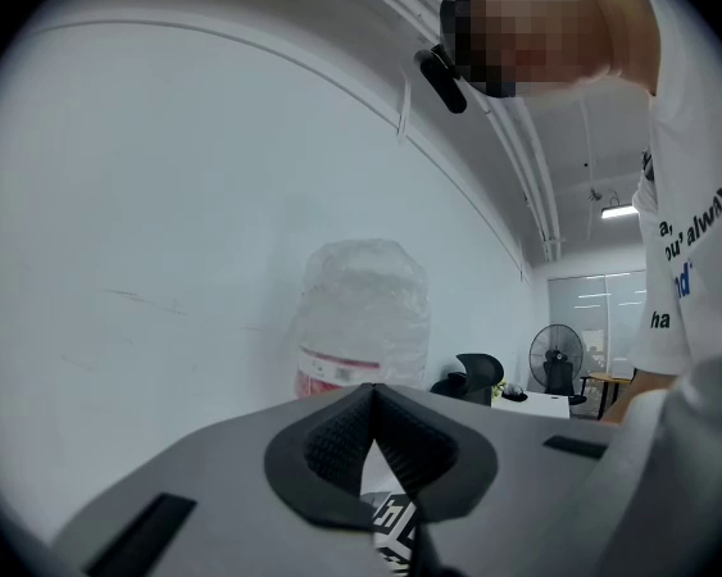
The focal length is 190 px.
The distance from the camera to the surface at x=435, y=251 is 83 centimeters.
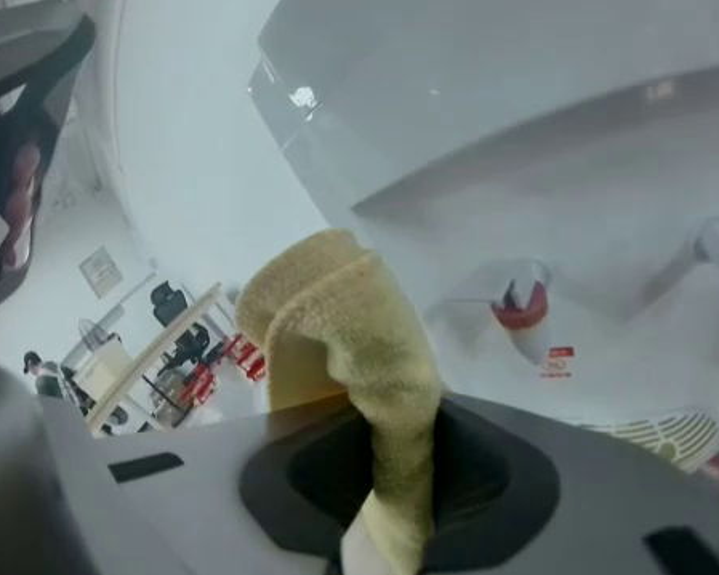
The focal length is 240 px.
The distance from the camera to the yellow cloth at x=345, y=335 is 8 centimeters.
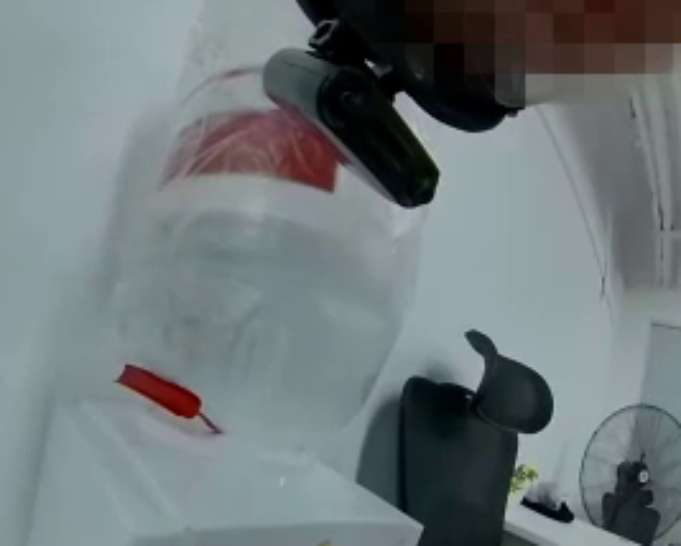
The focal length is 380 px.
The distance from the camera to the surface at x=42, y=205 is 32 centimeters.
